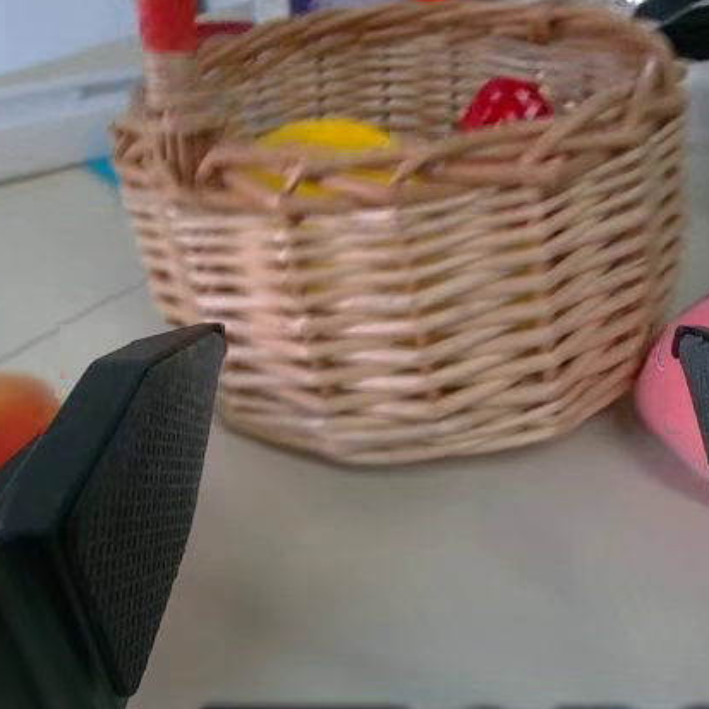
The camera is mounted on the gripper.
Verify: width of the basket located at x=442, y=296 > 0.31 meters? no
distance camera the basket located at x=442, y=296 7.1 inches
